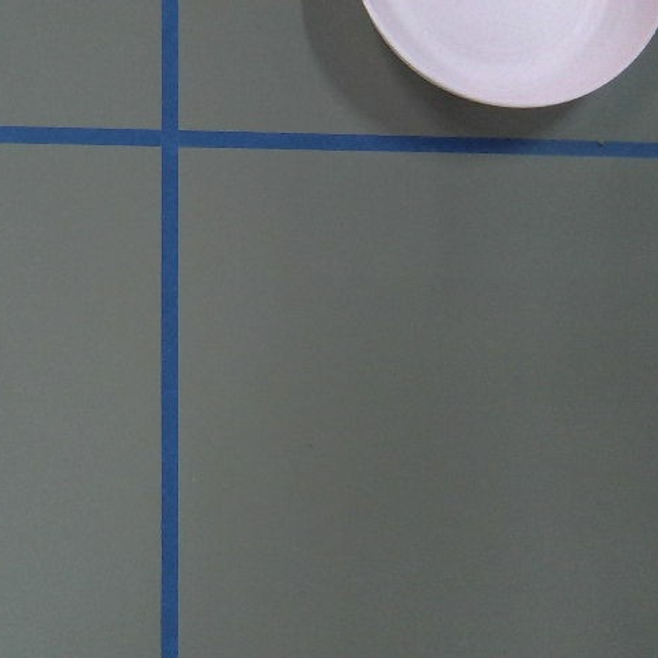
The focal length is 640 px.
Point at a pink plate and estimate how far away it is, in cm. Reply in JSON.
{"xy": [510, 54], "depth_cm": 39.0}
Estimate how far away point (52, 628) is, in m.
0.376
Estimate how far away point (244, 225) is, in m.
0.385
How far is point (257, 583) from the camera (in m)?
0.385
